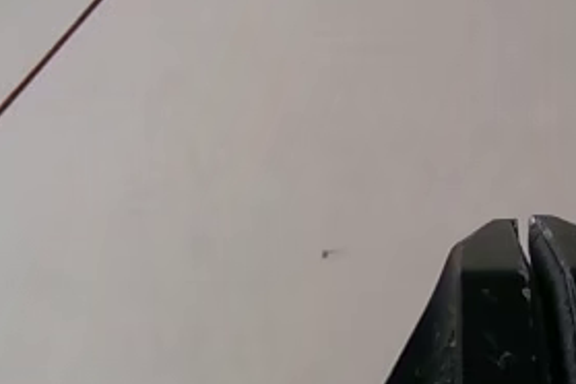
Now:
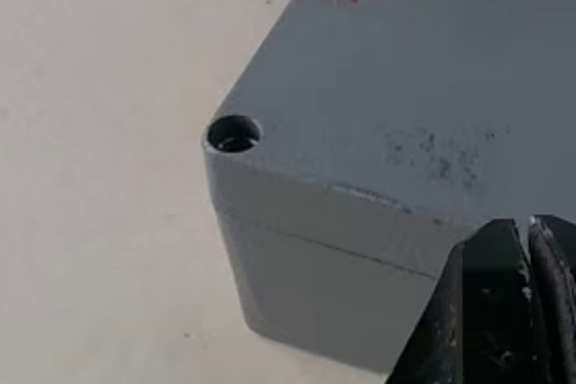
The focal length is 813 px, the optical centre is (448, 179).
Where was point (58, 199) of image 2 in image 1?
[410, 161]
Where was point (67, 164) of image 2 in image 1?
[413, 129]
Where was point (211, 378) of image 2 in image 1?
hidden
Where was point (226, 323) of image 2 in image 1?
hidden
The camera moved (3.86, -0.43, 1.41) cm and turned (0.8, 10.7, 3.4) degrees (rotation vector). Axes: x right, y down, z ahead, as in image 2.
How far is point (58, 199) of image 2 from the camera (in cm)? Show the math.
Match in image 1: (410, 161)
Lens distortion: small
With the camera's turn undone = (410, 161) rotated by (-0.8, -10.7, -3.4) degrees = (254, 179)
Parallax in x = 254 - 58 = 196 px
Pixels from centre = 254 - 448 = -194 px
Depth = (focal length × move right - pixels from centre × move ahead) / parallax = (813 × 3.86 - (-194) × 1.41) / 196 = (3138.18 - (-273.54)) / 196 = 3411.72 / 196 = 17.4 cm
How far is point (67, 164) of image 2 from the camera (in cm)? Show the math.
Match in image 1: (413, 129)
Lens distortion: small
With the camera's turn undone = (413, 129) rotated by (-0.8, -10.7, -3.4) degrees = (255, 146)
Parallax in x = 255 - 67 = 188 px
Pixels from centre = 255 - 448 = -193 px
Depth = (focal length × move right - pixels from centre × move ahead) / parallax = (813 × 3.86 - (-193) × 1.41) / 188 = (3138.18 - (-272.13)) / 188 = 3410.31 / 188 = 18.1 cm
